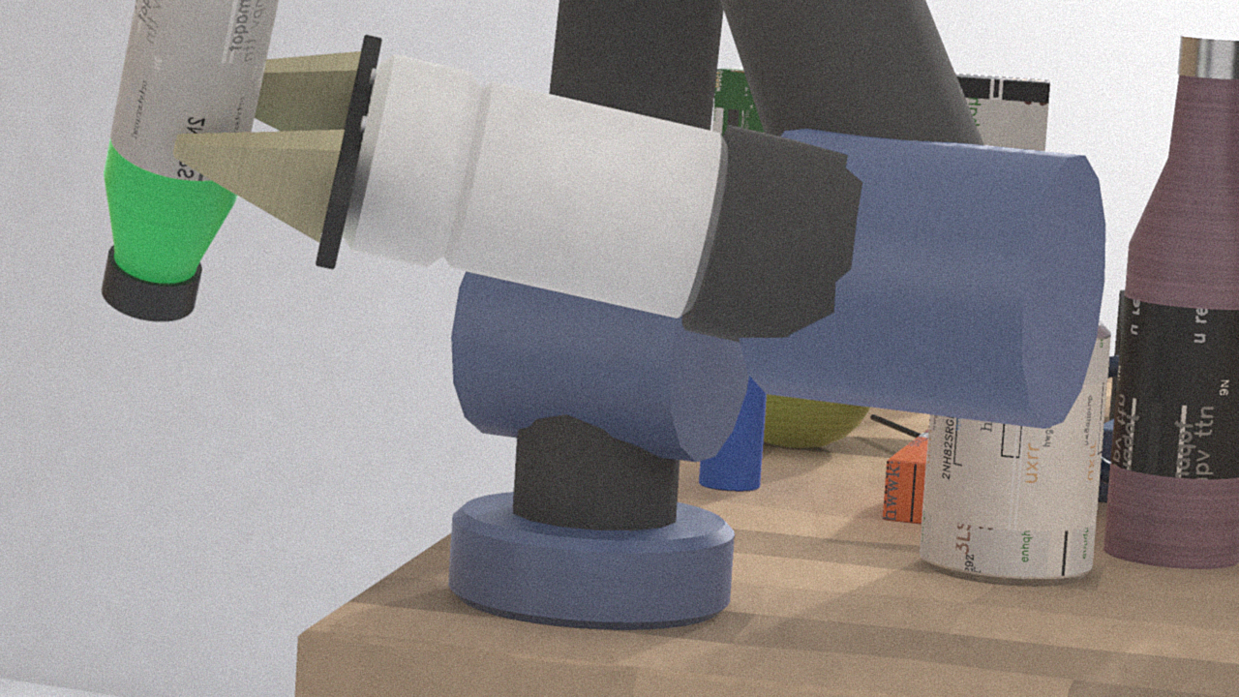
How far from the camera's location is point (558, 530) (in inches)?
55.43

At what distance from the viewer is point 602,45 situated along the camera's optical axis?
1.40 m

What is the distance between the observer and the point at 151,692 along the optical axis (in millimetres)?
4658

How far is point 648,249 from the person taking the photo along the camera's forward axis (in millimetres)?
1107

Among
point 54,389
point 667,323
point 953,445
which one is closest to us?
point 667,323

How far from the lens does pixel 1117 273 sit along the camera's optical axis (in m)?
4.17

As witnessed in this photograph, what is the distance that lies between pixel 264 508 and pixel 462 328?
3191mm

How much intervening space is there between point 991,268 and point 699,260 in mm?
89

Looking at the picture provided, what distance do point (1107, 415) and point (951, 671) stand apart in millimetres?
691

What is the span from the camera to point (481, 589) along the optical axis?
1.41 metres

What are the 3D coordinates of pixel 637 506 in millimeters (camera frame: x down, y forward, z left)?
(62, 1416, -7)

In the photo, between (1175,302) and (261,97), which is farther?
(1175,302)

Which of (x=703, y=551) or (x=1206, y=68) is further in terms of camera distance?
(x=1206, y=68)

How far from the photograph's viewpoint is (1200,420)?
158.7 cm

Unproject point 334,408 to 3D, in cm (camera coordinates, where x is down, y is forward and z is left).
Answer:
(7.4, 452.6, 35.4)

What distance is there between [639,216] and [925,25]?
5.90 inches

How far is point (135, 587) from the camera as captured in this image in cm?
465.0
